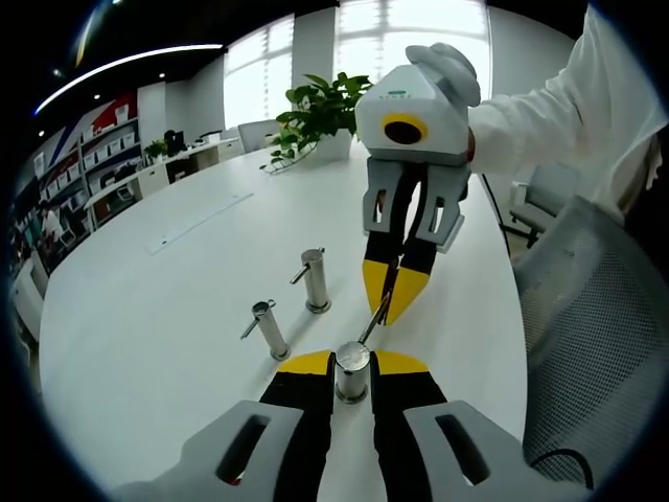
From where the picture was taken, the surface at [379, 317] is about 159 mm away.
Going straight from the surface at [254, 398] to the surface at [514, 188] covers 2148 mm.
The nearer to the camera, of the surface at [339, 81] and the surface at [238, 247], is the surface at [238, 247].
